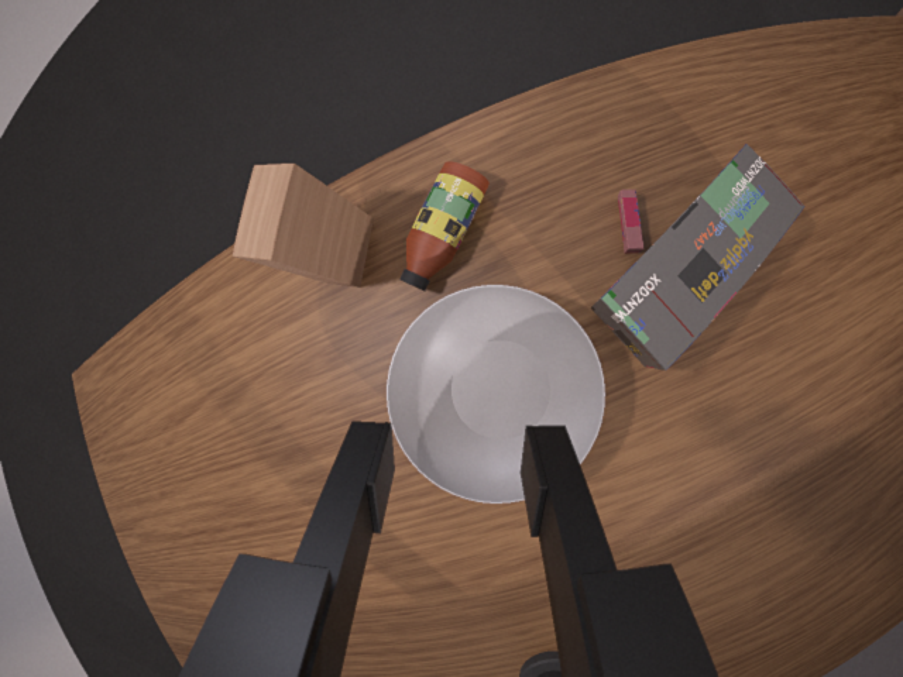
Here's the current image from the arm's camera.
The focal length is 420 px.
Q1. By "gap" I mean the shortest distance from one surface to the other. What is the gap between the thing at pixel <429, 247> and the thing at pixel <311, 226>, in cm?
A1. 6 cm

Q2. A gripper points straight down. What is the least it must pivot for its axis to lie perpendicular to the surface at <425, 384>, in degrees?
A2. 39 deg

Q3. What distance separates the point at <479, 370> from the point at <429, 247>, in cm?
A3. 14 cm

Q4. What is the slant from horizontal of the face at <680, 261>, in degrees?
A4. 0 deg

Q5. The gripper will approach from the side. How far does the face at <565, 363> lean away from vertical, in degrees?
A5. 53 deg

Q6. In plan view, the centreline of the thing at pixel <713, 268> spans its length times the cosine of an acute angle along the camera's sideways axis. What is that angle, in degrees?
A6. 43 deg

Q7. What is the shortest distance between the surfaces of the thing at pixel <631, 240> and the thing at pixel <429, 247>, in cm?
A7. 14 cm

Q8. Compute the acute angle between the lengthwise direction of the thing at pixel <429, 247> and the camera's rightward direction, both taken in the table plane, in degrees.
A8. 64 deg

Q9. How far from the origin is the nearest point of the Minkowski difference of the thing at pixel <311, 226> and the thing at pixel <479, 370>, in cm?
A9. 10 cm

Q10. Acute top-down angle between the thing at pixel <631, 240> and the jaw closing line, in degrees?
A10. 87 deg

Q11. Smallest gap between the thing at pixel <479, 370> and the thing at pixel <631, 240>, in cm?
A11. 10 cm

